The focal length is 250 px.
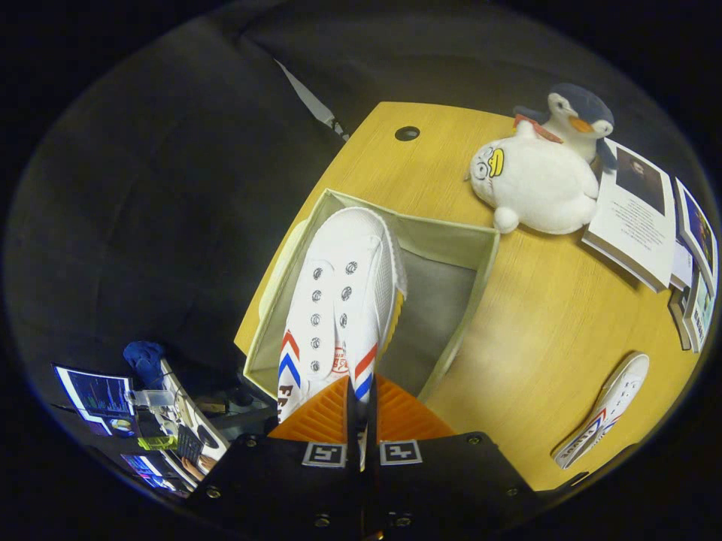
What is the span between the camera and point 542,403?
234 mm

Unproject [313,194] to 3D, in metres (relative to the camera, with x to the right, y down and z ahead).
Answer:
(-0.114, -0.207, 0.557)

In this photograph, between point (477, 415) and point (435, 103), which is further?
point (435, 103)

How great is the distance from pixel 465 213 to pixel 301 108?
0.798 metres

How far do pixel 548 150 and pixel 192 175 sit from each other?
0.863 meters

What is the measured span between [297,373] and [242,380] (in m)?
0.993

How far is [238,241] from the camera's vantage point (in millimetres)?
802

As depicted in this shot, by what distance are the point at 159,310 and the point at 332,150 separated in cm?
98.2

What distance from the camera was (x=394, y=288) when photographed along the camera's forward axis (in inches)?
5.12

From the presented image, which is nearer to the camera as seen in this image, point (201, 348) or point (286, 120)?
point (286, 120)

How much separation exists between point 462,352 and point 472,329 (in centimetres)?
4.2

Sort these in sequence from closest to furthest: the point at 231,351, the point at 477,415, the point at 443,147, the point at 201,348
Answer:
the point at 477,415 → the point at 443,147 → the point at 201,348 → the point at 231,351

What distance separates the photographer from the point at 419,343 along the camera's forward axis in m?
0.353

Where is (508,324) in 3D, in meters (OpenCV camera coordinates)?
(0.211, 0.088, 0.301)

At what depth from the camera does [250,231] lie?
2.689 ft

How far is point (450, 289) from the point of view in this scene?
35.3 cm

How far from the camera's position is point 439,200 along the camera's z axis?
403 mm

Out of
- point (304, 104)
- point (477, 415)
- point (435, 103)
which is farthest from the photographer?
point (304, 104)

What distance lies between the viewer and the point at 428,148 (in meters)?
0.445

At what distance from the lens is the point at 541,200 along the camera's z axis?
241 millimetres

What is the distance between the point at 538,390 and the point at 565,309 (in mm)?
142

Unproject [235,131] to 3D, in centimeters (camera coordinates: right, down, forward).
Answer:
(-40.6, -52.1, 60.0)

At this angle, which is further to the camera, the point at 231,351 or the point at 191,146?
the point at 231,351
